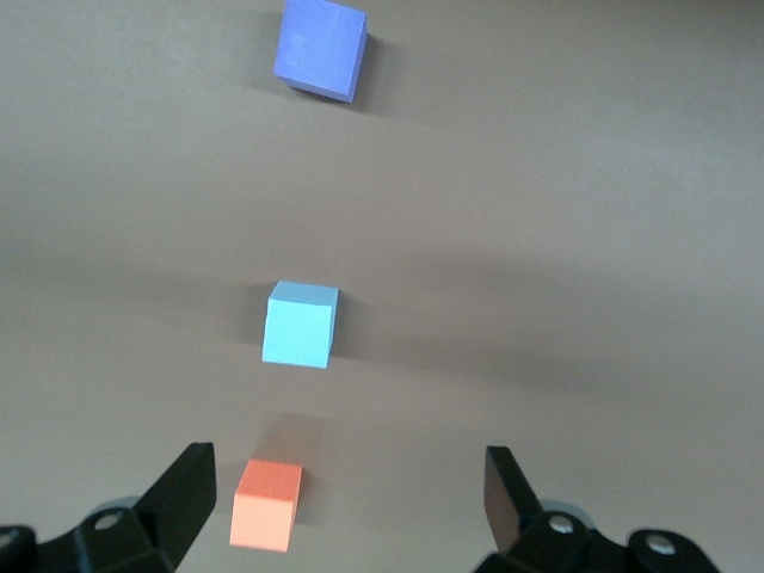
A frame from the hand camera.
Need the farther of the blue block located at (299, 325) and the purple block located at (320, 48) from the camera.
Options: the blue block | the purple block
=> the blue block
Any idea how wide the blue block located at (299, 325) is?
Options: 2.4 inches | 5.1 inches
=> 2.4 inches
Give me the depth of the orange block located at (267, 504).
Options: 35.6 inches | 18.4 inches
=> 18.4 inches
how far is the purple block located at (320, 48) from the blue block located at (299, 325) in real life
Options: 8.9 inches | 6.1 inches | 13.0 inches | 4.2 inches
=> 8.9 inches
